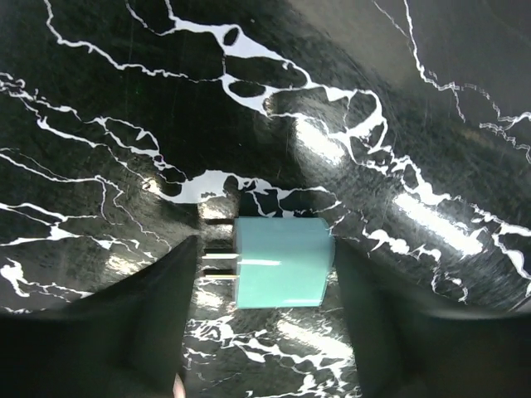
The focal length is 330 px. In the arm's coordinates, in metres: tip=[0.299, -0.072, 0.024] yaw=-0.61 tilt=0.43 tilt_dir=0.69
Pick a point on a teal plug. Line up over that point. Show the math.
Teal plug: at (282, 264)
Going straight down, the gripper lands at: (264, 244)
Gap right in the picture ≈ 0.006 m
Gap up in the picture ≈ -0.004 m
Picture right, in the arm's axes = (cos(yaw), sin(yaw)) = (cos(-0.61), sin(-0.61)) = (0.820, -0.573)
Picture up, in the arm's axes = (-sin(yaw), cos(yaw)) = (0.573, 0.820)
Move = gap right × picture right + gap up × picture up = 0.006 × (0.820, -0.573) + (-0.004) × (0.573, 0.820) = (0.003, -0.007) m
Goal = tip + move = (0.299, -0.072) + (0.003, -0.007) = (0.302, -0.079) m
Length of the move = √(0.003² + (-0.007)²) = 0.008 m
Lined up already (within 0.02 m)? 0.008 < 0.02, so yes
